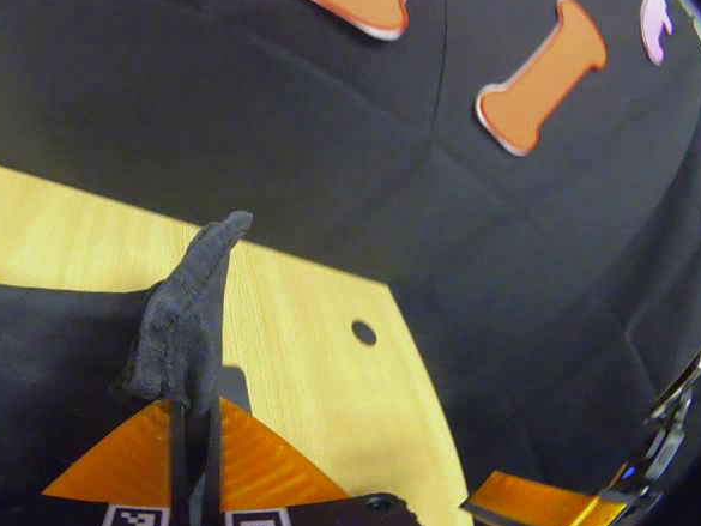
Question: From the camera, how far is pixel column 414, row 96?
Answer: Approx. 39.4 cm.

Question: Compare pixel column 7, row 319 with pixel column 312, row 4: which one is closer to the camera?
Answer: Pixel column 7, row 319.

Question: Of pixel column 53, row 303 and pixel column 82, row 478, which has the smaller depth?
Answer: Pixel column 82, row 478.

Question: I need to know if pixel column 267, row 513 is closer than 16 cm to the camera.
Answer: Yes.

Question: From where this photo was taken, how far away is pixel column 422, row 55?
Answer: Approx. 35.2 cm.

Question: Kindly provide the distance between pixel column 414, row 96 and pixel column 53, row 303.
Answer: Approx. 44.2 cm.

